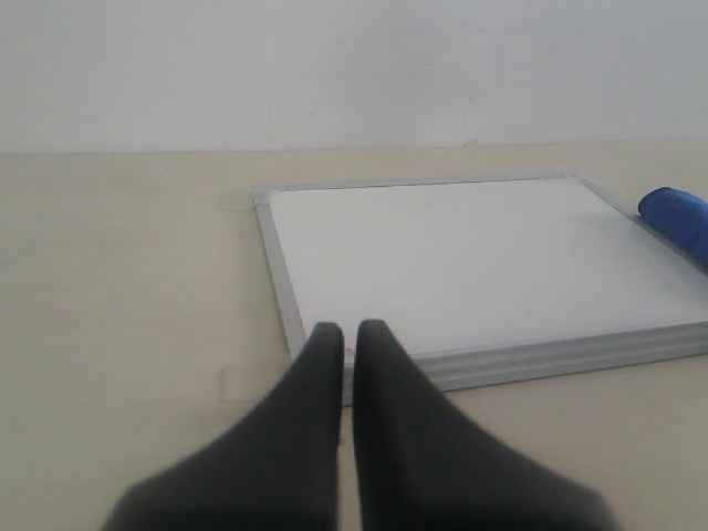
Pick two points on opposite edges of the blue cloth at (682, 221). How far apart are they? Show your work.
Actual span ≈ 5.4 cm
Opposite edges: (670, 239), (700, 198)
Span in pixels = √((700 − 670)² + (239 − 198)²) = 51 px
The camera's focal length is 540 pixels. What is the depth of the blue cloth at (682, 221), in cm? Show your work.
Distance = focal length × actual span / span in pixels = 540 × 5.4 / 51 = 57.2 cm
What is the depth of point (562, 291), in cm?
46.5
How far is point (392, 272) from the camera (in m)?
0.472
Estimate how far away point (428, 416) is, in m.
0.080
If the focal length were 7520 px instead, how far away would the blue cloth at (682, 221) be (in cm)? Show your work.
Distance = focal length × actual span / span in pixels = 7520 × 5.4 / 51 = 796.2 cm
